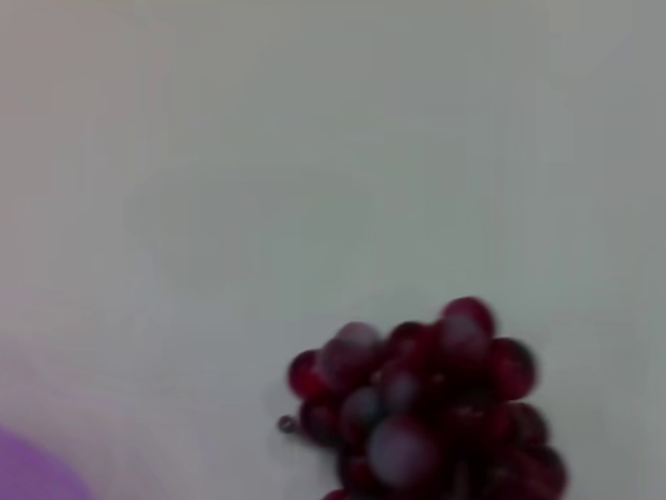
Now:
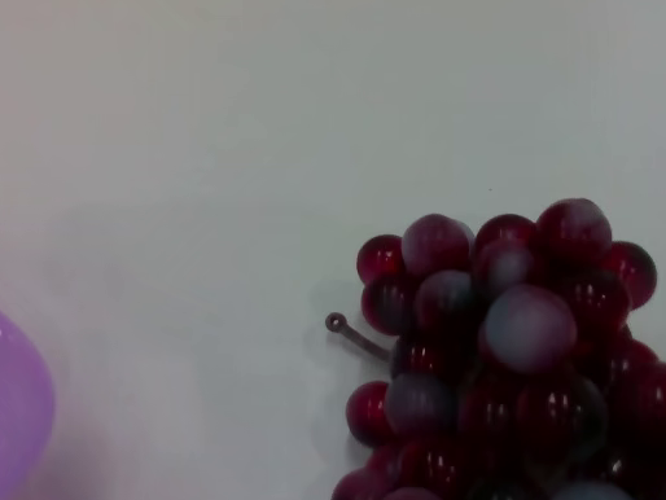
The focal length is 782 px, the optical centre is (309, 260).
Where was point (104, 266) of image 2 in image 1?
[115, 362]
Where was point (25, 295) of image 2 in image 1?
[55, 402]
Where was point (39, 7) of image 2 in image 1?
[21, 119]
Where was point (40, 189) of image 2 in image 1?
[52, 300]
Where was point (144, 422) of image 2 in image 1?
[168, 498]
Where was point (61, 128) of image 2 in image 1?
[59, 237]
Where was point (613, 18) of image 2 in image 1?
[535, 19]
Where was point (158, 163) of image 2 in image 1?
[146, 255]
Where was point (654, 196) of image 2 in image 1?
[582, 200]
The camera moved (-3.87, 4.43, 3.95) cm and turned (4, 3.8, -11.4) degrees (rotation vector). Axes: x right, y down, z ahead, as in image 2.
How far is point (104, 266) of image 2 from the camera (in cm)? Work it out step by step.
Match in image 1: (115, 362)
Lens distortion: small
Without the rotation = (115, 362) rotated by (-4, -3.8, 11.4) degrees = (35, 373)
Shift in y = 373 - 266 = 107 px
Pixels from centre = 373 - 260 = 113 px
Depth = (focal length * move down - pixels from centre * move ahead) / shift = (782 * 4.43 - 113 * 3.95) / 107 = (3464.26 - 446.35) / 107 = 3017.91 / 107 = 28.2 cm
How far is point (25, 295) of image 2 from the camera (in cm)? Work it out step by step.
Match in image 1: (55, 402)
Lens distortion: small
Without the rotation = (55, 402) rotated by (-4, -3.8, 11.4) degrees = (-37, 402)
Shift in y = 402 - 295 = 107 px
Pixels from centre = 402 - 260 = 142 px
Depth = (focal length * move down - pixels from centre * move ahead) / shift = (782 * 4.43 - 142 * 3.95) / 107 = (3464.26 - 560.9) / 107 = 2903.36 / 107 = 27.1 cm
